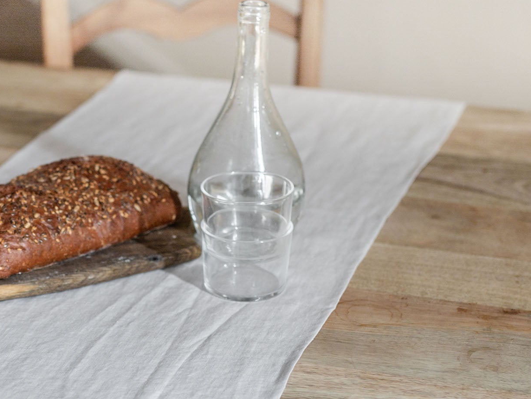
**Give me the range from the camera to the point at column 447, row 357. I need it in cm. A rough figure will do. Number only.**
170

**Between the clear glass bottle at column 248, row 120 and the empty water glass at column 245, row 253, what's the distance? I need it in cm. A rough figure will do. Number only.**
16

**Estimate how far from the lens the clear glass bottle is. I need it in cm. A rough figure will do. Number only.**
189

